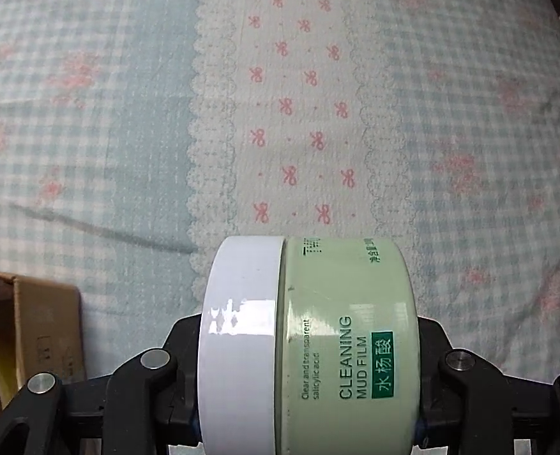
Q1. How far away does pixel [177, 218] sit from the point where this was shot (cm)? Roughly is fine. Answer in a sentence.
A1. Pixel [177, 218] lies at roughly 29 cm from the camera.

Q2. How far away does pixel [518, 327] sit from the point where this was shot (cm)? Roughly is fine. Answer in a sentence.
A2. Pixel [518, 327] lies at roughly 30 cm from the camera.

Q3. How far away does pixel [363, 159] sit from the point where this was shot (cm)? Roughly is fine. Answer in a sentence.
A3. Pixel [363, 159] lies at roughly 32 cm from the camera.

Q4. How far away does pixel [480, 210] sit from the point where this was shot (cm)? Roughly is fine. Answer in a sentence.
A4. Pixel [480, 210] lies at roughly 32 cm from the camera.

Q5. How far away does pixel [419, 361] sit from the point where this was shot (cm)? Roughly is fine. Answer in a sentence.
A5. Pixel [419, 361] lies at roughly 7 cm from the camera.

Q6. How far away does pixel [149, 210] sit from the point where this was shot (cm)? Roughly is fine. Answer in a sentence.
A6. Pixel [149, 210] lies at roughly 29 cm from the camera.

